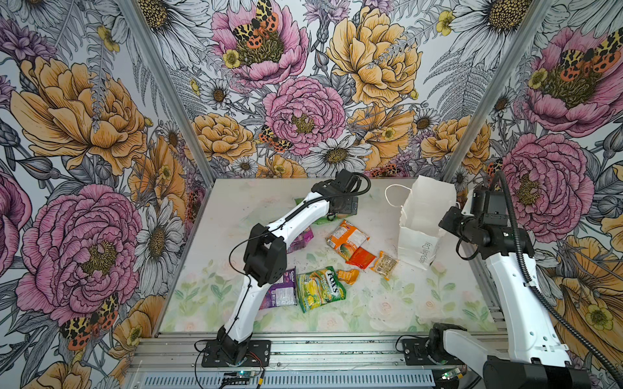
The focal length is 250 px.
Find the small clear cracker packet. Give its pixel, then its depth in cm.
(384, 264), 93.3 cm
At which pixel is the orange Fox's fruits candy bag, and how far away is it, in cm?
(346, 238), 98.1 cm
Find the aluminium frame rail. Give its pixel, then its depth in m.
(304, 350), 0.770 m
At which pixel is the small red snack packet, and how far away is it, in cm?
(360, 257), 94.3 cm
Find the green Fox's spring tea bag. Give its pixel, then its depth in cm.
(314, 288), 85.2 cm
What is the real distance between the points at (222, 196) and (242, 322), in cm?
67.9
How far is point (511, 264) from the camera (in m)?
0.460
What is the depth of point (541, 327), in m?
0.397
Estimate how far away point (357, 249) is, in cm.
96.5
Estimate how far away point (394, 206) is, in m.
0.852
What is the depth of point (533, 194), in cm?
77.7
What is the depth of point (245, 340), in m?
0.664
